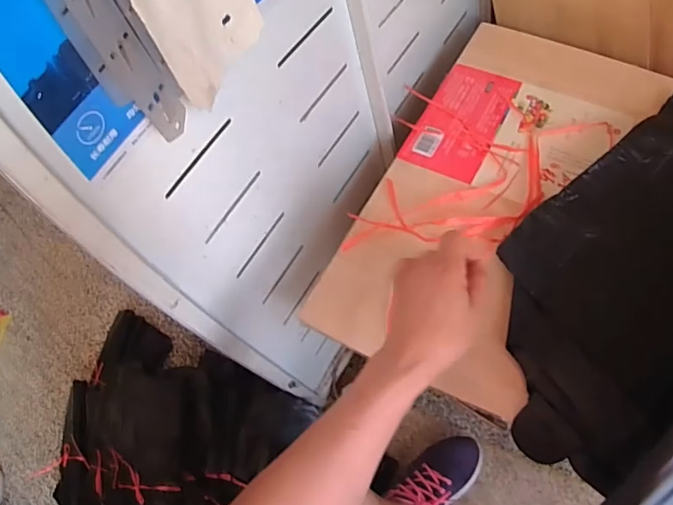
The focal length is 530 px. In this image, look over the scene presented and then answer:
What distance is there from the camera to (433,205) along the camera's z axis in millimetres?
591

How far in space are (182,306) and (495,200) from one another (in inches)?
13.91

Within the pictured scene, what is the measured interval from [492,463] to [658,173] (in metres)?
0.546

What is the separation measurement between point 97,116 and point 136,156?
0.168ft

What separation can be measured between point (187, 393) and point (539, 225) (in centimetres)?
53.1

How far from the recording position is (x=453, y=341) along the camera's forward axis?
0.411m

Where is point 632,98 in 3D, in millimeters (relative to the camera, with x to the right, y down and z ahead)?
(395, -195, 602)

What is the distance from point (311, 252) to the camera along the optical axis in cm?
68.0

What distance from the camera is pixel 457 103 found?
2.153 ft

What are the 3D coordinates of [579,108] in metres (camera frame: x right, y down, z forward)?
(0.313, -0.180, 0.612)

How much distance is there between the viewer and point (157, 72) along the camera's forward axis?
0.319 m

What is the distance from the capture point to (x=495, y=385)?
0.493 metres

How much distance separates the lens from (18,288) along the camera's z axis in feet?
3.933

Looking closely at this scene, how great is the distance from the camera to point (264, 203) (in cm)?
54.8

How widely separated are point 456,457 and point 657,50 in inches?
28.14

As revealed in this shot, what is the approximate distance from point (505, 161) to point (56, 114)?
490 mm

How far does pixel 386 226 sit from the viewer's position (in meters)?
0.584

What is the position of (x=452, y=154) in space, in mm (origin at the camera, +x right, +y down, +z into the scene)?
(141, -118, 625)
